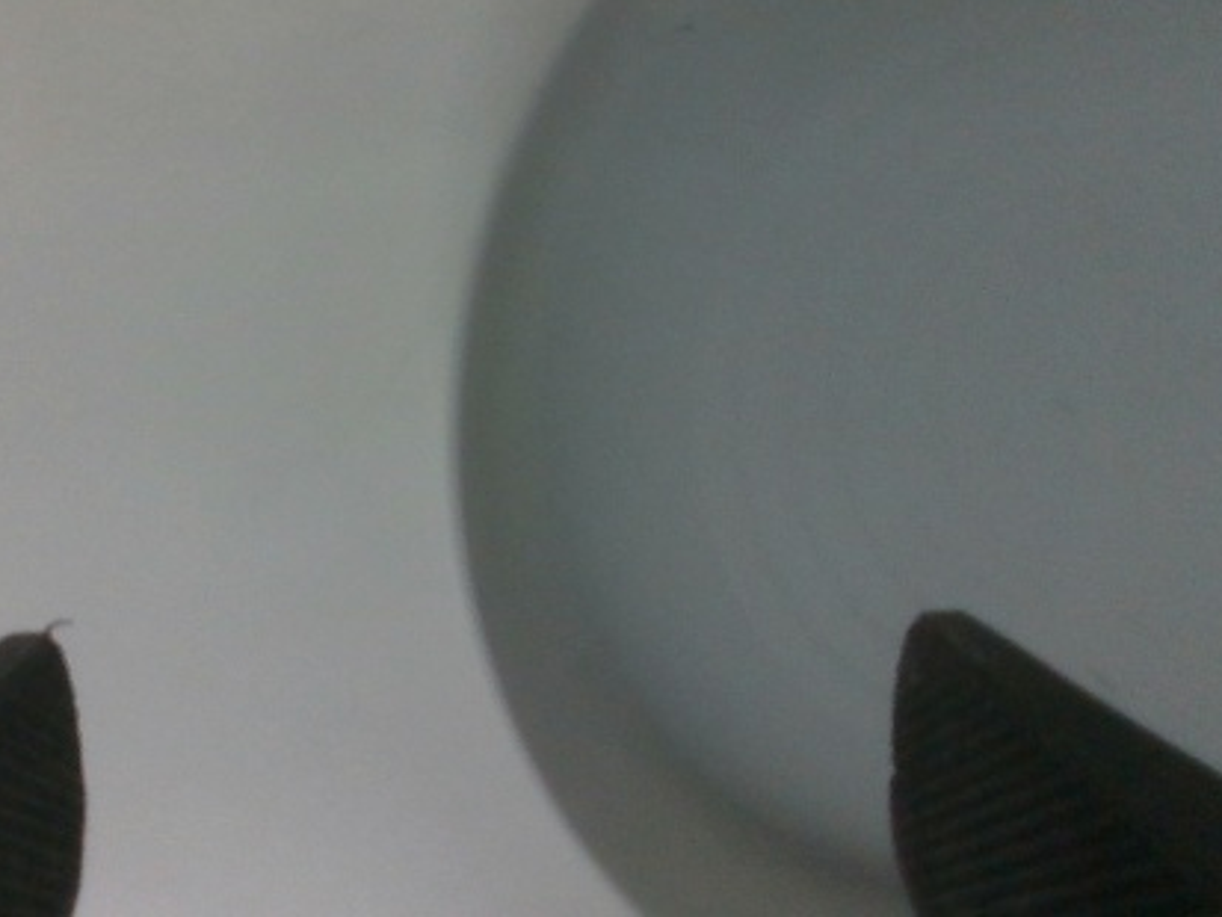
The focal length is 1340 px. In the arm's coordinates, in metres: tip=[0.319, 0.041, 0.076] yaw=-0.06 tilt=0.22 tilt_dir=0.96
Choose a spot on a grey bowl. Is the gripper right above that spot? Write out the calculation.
Grey bowl: pixel (912, 323)
Going straight down, the gripper lands at: (422, 519)
Error right in the picture ≈ 0.066 m
Error up in the picture ≈ 0.023 m
Picture right, in the arm's axes = (cos(yaw), sin(yaw)) = (cos(-0.06), sin(-0.06)) = (0.998, -0.060)
Picture up, in the arm's axes = (-sin(yaw), cos(yaw)) = (0.060, 0.998)
Move = error right × picture right + error up × picture up = 0.066 × (0.998, -0.060) + 0.023 × (0.060, 0.998) = (0.067, 0.019) m
Goal = tip + move = (0.319, 0.041) + (0.067, 0.019) = (0.386, 0.060) m
Distance to move = √(0.067² + 0.019²) = 0.070 m
Lined up (within 0.02 m)? 0.070 ≥ 0.02, so no
